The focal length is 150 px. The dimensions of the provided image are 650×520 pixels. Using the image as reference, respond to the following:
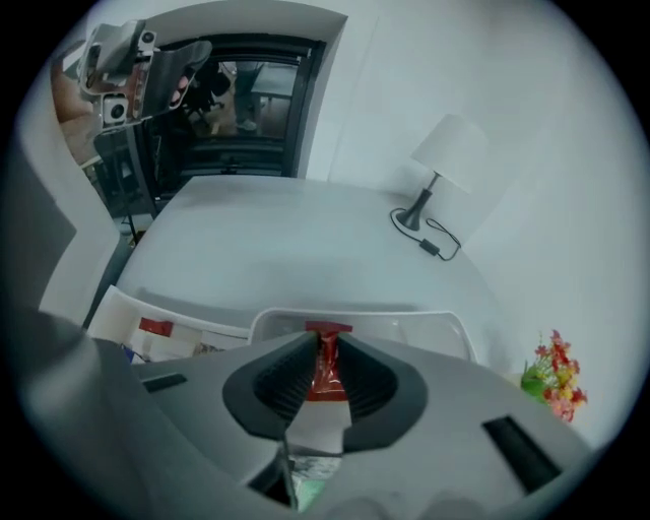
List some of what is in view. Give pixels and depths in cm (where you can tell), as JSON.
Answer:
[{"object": "white table lamp", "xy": [445, 163], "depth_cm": 28.8}, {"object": "small red packet", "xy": [328, 374]}, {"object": "white tray", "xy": [437, 323], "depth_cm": 15.6}, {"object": "open white box", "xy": [132, 310]}]

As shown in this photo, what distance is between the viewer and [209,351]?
0.13 meters

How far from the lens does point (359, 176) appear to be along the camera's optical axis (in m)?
0.61

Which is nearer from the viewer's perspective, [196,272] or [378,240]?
[196,272]

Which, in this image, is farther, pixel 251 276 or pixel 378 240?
pixel 378 240

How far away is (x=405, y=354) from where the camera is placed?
0.07m

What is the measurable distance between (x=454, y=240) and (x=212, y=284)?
80.4cm

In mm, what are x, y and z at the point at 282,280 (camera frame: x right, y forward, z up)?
(-71, 245, -39)

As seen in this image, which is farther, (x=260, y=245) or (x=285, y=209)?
(x=285, y=209)

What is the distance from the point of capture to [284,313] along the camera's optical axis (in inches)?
5.16

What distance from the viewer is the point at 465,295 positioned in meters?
0.33

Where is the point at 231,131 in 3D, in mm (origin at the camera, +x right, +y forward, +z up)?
(-811, 958, 1072)

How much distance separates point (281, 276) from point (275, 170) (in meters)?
1.10

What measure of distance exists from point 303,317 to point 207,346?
0.384 ft

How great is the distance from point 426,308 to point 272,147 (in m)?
1.46

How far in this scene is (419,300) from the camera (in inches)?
11.10

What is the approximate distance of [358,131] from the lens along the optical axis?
0.47 metres

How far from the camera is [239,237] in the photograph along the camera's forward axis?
28.3 centimetres
